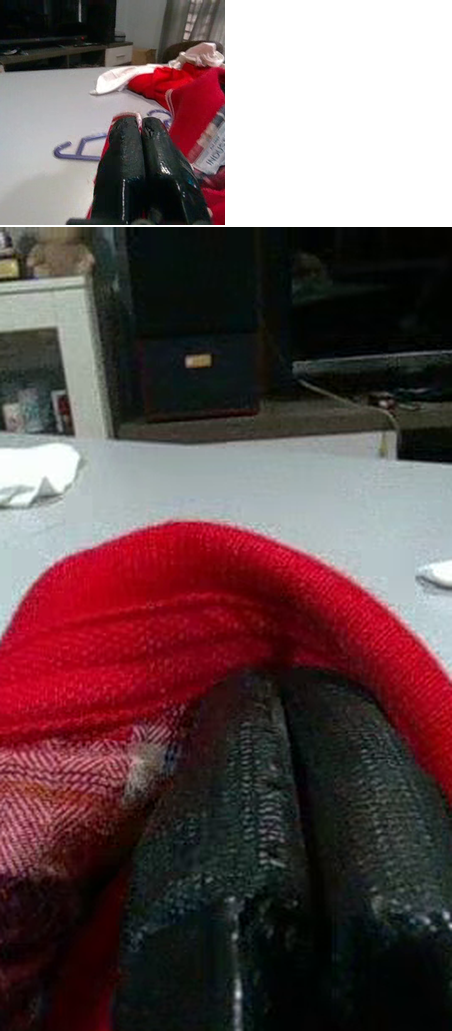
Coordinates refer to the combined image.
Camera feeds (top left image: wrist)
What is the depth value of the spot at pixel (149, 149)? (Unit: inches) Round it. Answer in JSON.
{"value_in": 3}
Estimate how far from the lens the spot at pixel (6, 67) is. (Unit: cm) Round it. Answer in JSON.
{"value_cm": 124}
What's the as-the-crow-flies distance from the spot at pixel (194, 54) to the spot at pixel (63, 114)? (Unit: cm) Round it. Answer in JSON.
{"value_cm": 40}
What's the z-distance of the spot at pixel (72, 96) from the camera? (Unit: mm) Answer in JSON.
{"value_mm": 475}
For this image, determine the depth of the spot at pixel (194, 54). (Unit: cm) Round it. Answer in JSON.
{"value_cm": 52}
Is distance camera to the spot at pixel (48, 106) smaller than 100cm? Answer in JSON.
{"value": true}
